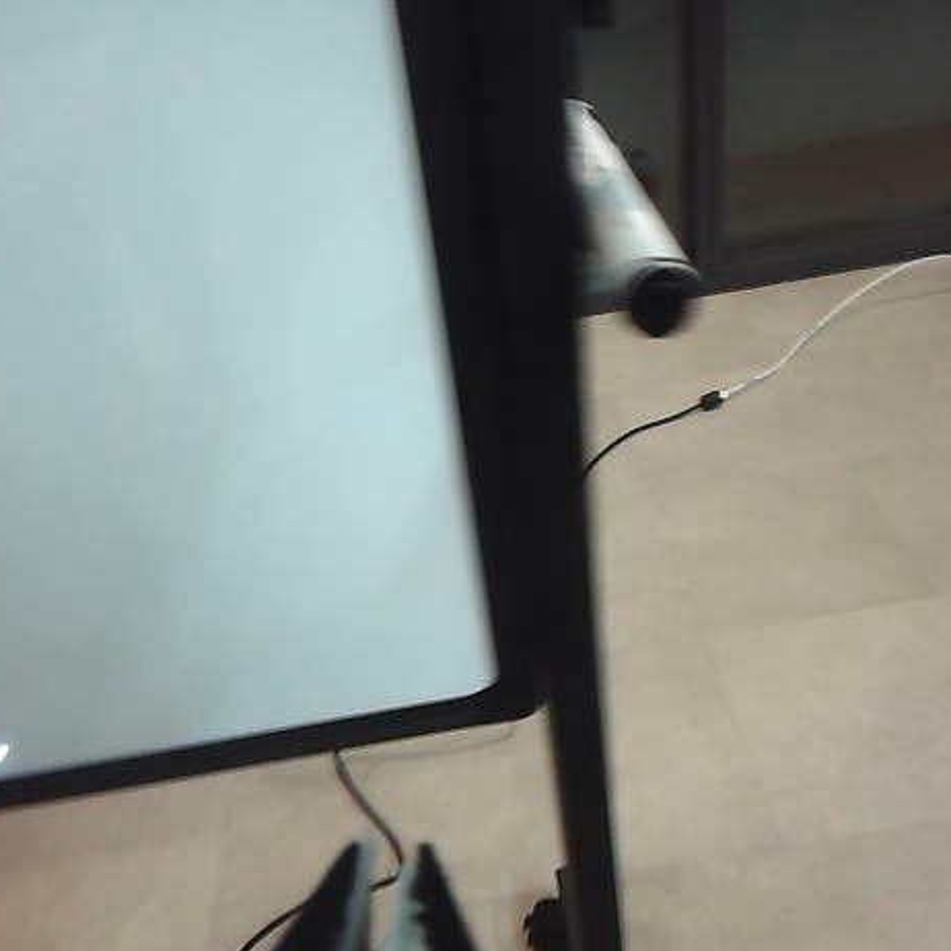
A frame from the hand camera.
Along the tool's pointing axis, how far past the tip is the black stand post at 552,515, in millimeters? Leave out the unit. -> 173
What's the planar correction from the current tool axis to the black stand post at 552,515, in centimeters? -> right 2.7 / down 7.1
